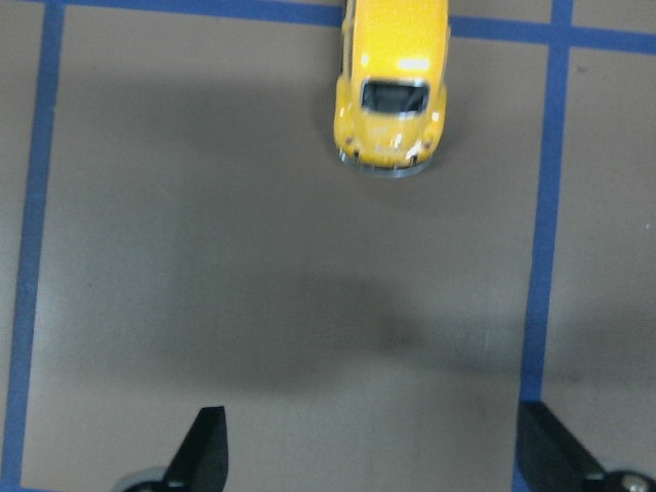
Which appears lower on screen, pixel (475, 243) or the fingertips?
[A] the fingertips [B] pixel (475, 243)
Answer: A
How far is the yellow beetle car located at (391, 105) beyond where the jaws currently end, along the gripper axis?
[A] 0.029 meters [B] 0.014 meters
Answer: A
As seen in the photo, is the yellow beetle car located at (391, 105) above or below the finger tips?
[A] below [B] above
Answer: B
